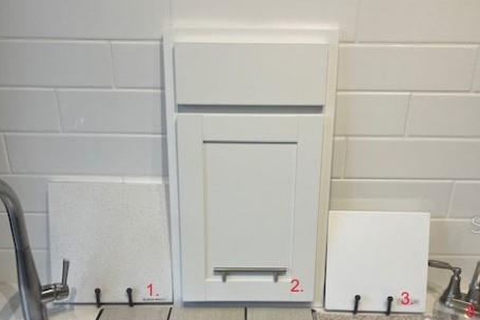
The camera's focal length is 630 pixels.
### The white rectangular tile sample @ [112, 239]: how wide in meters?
about 0.28 meters

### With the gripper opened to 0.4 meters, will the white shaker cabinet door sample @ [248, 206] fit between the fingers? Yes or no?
yes

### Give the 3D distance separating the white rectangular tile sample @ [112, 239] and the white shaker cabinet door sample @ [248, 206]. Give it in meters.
about 0.30 meters

